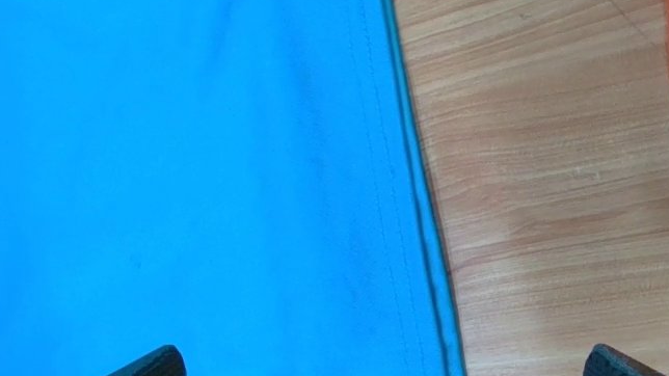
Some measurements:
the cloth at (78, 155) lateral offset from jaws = 16 centimeters left.
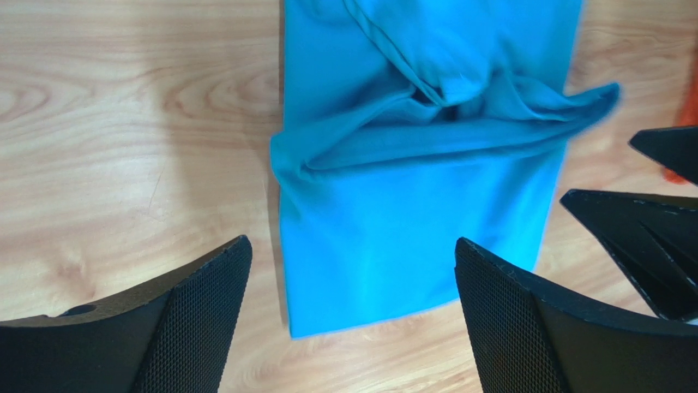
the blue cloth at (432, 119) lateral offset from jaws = 5 centimeters right.
